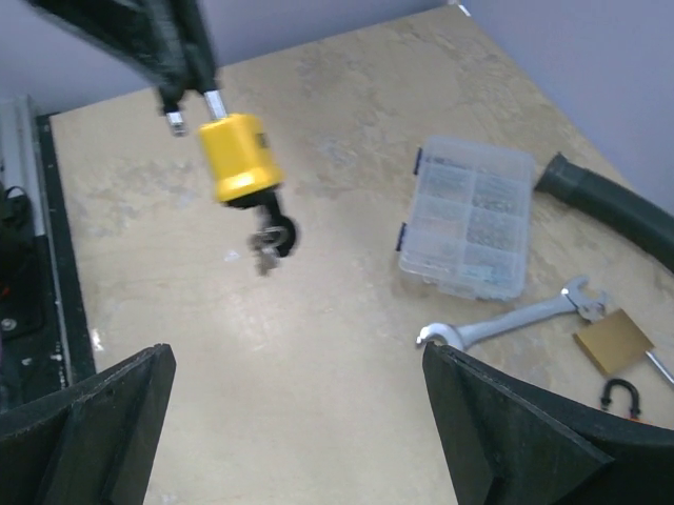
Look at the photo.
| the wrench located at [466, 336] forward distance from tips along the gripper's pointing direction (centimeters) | 22.7 |
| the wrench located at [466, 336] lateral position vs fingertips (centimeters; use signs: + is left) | -18.2 |
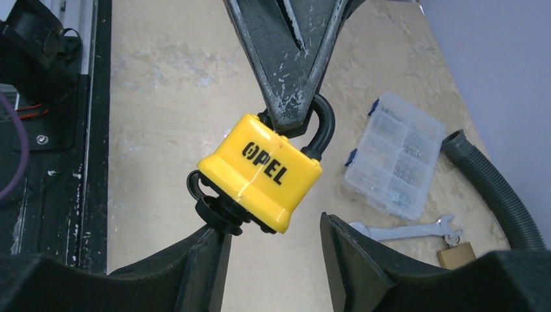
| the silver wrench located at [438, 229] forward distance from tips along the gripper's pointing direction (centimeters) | 19.0 |
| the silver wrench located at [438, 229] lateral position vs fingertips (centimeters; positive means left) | -27.8 |
